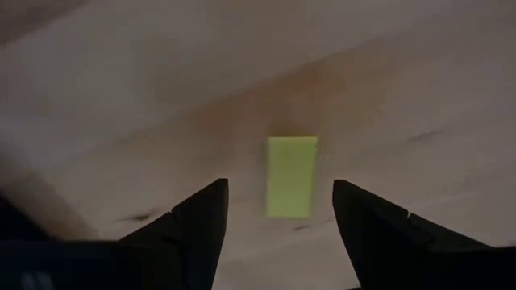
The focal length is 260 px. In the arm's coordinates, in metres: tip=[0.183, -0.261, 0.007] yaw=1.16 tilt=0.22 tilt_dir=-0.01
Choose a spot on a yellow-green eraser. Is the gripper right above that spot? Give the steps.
Yellow-green eraser: pixel (292, 175)
Where the gripper would land: (279, 173)
Gap right in the picture: about 0.006 m
Gap up in the picture: about -0.001 m
Picture right, in the arm's axes = (cos(yaw), sin(yaw)) = (cos(1.16), sin(1.16)) = (0.399, 0.917)
Picture up, in the arm's axes = (-sin(yaw), cos(yaw)) = (-0.917, 0.399)
Move = gap right * picture right + gap up * picture up = 0.006 * (0.399, 0.917) + (-0.001) * (-0.917, 0.399) = (0.003, 0.005) m
New position = tip + move = (0.183, -0.261) + (0.003, 0.005) = (0.186, -0.256) m
Distance to move = sqrt(0.003^2 + 0.005^2) = 0.006 m
Lined up (within 0.02 m)? 0.006 < 0.02, so yes
